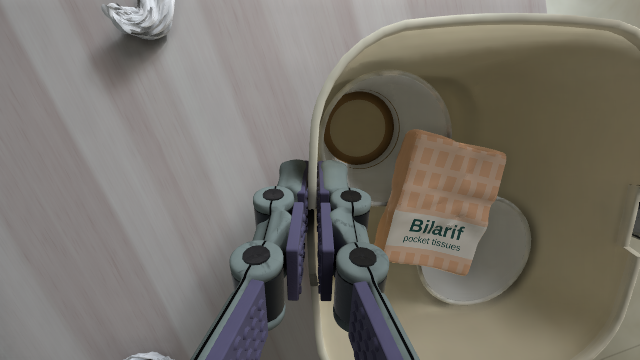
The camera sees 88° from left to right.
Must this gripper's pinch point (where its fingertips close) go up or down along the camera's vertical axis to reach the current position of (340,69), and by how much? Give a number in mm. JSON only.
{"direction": "up", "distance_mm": 48}

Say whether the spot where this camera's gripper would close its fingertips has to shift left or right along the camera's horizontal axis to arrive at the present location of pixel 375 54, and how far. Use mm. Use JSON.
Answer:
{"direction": "right", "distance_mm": 30}

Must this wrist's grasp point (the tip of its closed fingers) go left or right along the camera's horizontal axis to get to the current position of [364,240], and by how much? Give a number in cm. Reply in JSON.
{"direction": "right", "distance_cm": 1.8}

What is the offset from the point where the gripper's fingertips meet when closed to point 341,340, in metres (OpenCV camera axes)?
(0.015, 0.078, 0.041)

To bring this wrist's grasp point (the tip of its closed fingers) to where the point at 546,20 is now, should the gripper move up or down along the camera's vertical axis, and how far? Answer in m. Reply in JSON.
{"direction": "up", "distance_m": 0.068}

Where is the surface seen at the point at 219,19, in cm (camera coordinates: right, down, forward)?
(-8.1, -12.9, 26.8)

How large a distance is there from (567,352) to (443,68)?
0.176 m

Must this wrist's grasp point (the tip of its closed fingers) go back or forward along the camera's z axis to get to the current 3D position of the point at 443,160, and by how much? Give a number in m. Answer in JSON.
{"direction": "forward", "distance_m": 0.032}

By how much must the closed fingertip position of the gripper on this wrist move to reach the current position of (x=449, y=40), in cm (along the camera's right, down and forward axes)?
(6.0, -7.1, 0.7)

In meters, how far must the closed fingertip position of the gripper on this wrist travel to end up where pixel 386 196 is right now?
0.074

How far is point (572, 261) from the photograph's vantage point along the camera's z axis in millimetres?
189

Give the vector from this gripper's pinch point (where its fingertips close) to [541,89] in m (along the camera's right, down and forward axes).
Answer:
(0.131, -0.061, 0.053)

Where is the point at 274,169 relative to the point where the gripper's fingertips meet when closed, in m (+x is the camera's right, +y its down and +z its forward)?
(-0.038, -0.019, 0.163)

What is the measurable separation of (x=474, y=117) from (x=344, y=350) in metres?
0.192

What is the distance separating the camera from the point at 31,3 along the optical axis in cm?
25.0

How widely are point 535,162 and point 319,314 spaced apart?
0.542 ft

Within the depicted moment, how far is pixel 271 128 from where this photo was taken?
29.4 centimetres

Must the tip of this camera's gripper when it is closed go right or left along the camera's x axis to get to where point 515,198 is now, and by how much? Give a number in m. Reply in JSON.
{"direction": "right", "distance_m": 0.136}

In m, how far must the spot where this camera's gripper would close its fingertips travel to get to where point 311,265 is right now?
0.028

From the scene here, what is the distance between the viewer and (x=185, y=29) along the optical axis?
26.7 cm
